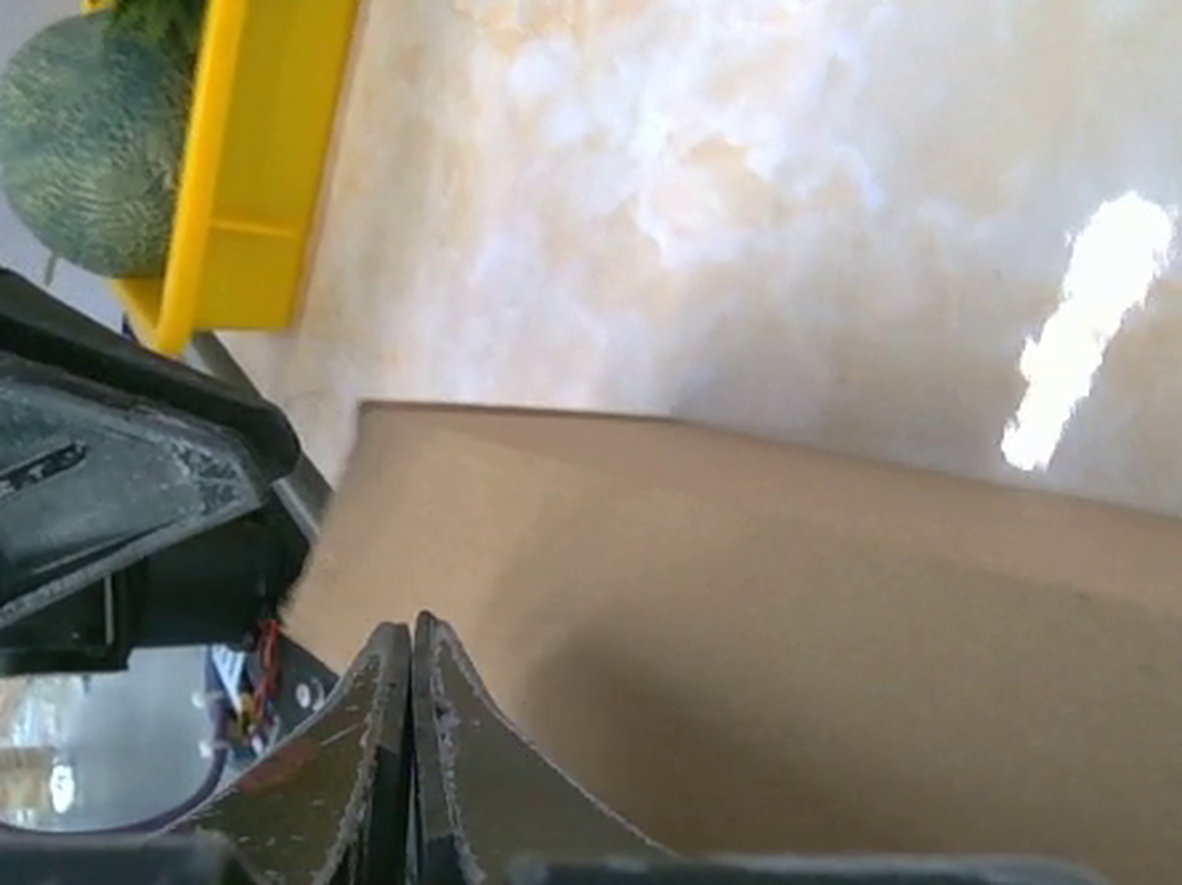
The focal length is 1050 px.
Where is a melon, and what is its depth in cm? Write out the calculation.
Location: (96, 94)
Endpoints: (68, 262), (103, 15)
Size in the image = √((103 − 68)² + (262 − 15)²) = 249 px
Physical size ≈ 10.5 cm
Distance = focal length × physical size ÷ size in the image = 1050 × 10.5 ÷ 249 = 44.3 cm
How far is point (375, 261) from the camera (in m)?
0.413
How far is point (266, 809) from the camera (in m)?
0.083
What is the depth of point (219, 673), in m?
0.545
